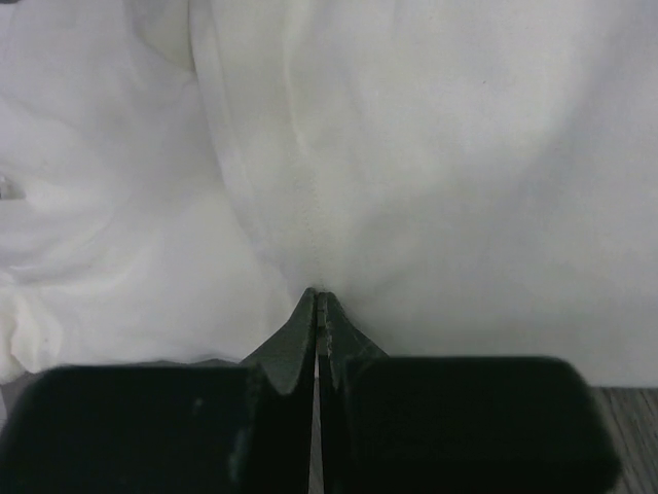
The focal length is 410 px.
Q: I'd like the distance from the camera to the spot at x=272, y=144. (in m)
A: 0.143 metres
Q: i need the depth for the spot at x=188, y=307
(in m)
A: 0.184 metres
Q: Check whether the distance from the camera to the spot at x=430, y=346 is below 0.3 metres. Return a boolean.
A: true
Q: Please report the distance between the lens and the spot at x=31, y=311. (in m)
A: 0.255 metres
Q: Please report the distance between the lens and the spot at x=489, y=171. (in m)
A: 0.112 metres
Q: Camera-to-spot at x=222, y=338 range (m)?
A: 0.179 metres
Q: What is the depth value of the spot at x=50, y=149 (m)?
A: 0.215 metres
